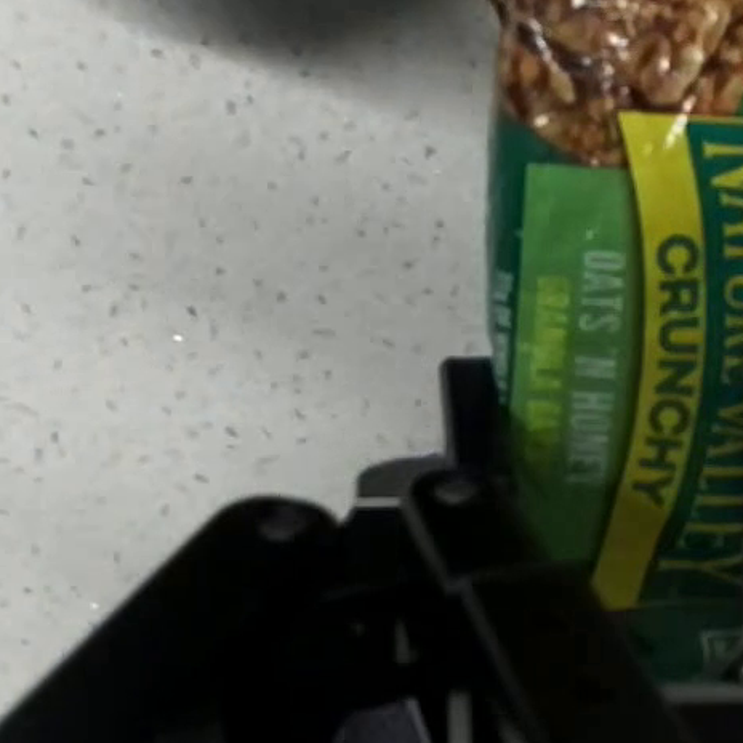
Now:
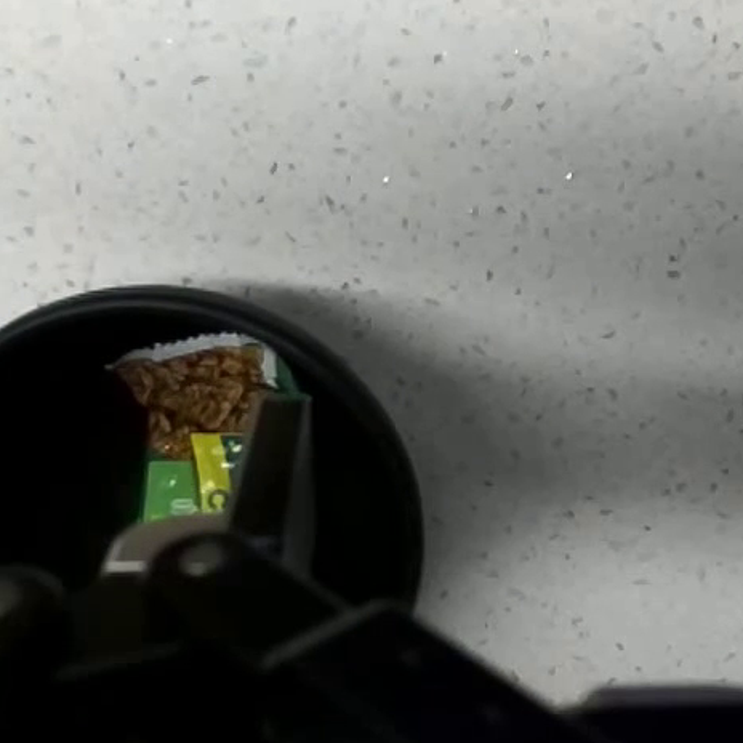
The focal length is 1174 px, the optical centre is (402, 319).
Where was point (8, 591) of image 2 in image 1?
on the gripper
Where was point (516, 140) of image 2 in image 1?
out of view
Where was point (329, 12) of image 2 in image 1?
out of view
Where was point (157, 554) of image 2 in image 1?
on the gripper
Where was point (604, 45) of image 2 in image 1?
out of view
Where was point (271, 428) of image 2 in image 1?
on the gripper
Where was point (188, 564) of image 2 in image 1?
on the gripper
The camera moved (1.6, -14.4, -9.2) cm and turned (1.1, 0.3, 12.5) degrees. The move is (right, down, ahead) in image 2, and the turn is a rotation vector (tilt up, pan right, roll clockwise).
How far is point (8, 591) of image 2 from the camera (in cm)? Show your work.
Match in image 1: it moves with the camera, so can't triangulate
Depth by eye ≈ 10.9 cm
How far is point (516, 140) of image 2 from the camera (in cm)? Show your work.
Match in image 1: out of view, so can't triangulate
Depth by eye ≈ 30.2 cm
